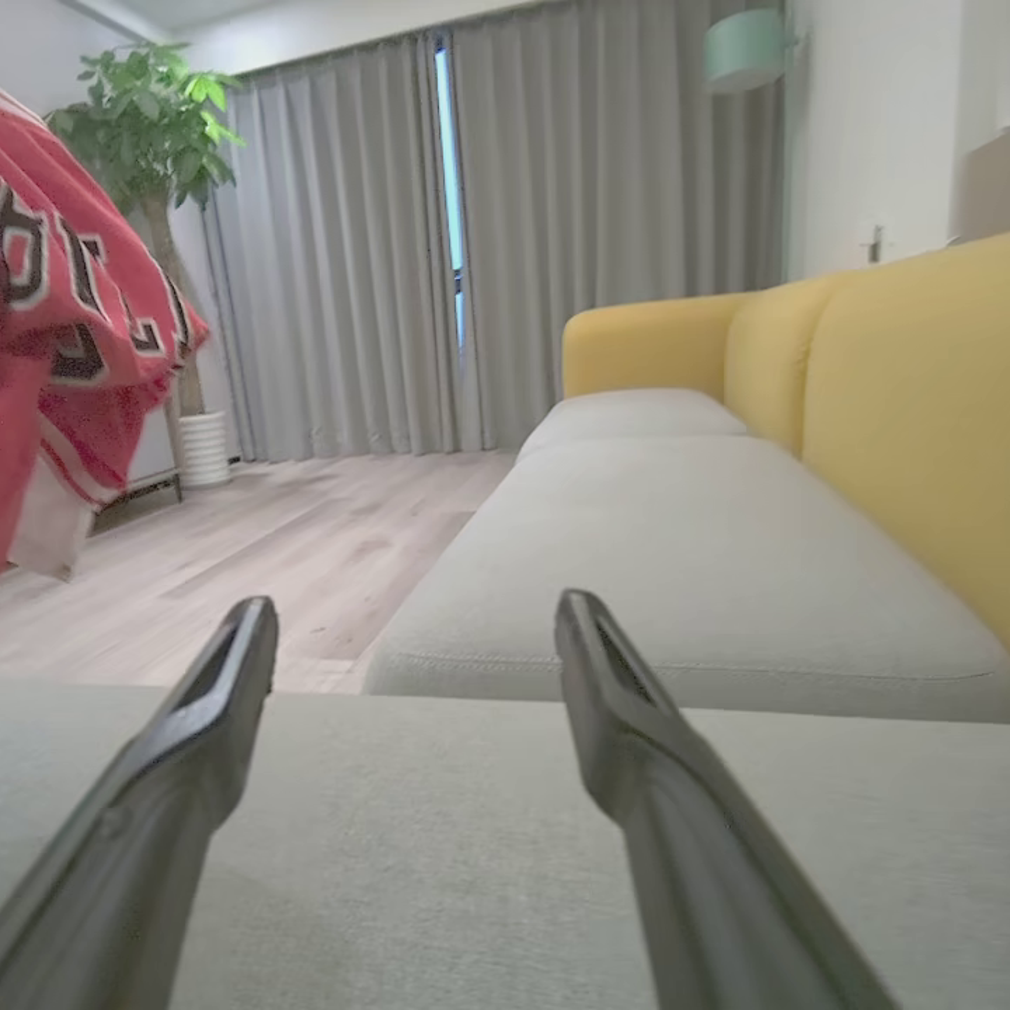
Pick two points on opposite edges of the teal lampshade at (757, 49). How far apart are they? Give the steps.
Physical span ≈ 30.2 cm
Endpoints: (704, 57), (788, 45)
Apparent span = √((788 - 704)² + (57 - 45)²) = 85 px
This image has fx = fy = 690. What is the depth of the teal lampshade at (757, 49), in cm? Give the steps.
Distance = focal length × physical span / apparent span = 690 × 30.2 / 85 = 245.2 cm
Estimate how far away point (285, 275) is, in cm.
394.3
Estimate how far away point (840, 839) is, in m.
0.304
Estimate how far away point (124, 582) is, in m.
2.145
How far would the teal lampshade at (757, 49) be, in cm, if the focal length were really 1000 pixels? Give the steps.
Distance = focal length × physical span / apparent span = 1000 × 30.2 / 85 = 355.3 cm
